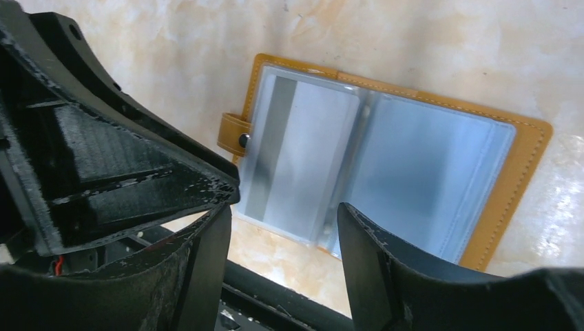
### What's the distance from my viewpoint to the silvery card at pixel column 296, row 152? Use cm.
Maybe 17.0 cm.

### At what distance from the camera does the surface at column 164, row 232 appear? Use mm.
263 mm.

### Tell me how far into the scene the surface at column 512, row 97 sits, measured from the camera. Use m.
Looks like 0.133 m.

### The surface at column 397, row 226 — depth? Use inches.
Somewhere near 6.0 in.

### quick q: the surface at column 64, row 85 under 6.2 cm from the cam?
no

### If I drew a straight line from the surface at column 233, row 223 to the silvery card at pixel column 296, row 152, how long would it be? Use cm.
It's about 8.4 cm.

